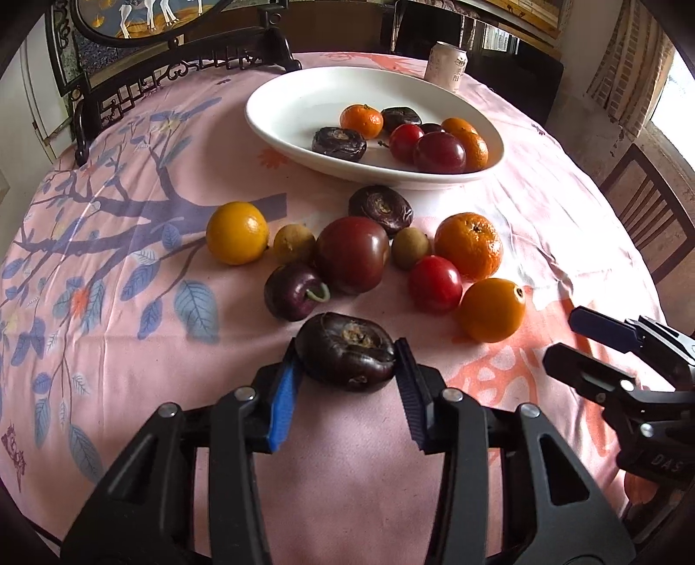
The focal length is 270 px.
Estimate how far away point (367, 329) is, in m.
0.110
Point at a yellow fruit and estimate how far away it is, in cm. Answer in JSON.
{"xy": [237, 234], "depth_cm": 13.1}
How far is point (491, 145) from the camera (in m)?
0.215
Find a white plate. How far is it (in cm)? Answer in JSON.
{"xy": [298, 102], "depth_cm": 24.9}
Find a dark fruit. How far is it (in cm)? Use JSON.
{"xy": [343, 352], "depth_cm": 9.5}
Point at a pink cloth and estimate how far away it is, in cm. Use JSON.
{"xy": [121, 316], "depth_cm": 12.2}
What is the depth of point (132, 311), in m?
0.125
